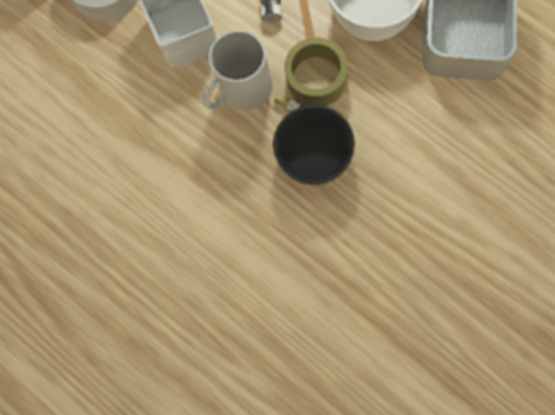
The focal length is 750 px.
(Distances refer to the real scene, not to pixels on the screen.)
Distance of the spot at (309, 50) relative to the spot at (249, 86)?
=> 0.133 meters.
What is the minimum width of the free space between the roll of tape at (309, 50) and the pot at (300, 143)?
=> 0.016 meters.
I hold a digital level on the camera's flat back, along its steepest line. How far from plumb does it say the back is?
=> 76 degrees.
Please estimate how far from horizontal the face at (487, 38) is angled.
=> 0 degrees.
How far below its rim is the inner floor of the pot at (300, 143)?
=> 0.050 meters.
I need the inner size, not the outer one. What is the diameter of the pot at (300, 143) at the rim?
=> 0.113 meters.
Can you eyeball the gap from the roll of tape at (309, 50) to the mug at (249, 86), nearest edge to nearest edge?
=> 0.022 meters.
